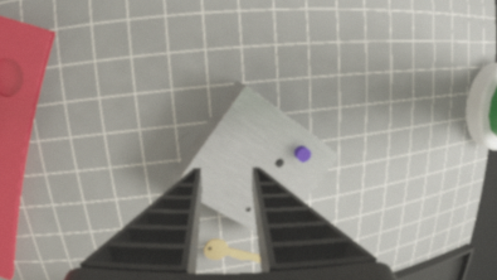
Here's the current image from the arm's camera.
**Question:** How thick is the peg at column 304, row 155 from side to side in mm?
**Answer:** ~10 millimeters

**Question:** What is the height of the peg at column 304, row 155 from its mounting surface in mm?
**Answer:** ~6 millimeters

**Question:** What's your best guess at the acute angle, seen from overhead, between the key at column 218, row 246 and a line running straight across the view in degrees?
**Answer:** ~15 deg

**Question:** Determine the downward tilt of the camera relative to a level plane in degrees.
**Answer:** ~69 deg

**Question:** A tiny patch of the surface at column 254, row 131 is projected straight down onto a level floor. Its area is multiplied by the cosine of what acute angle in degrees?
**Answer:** ~0 deg

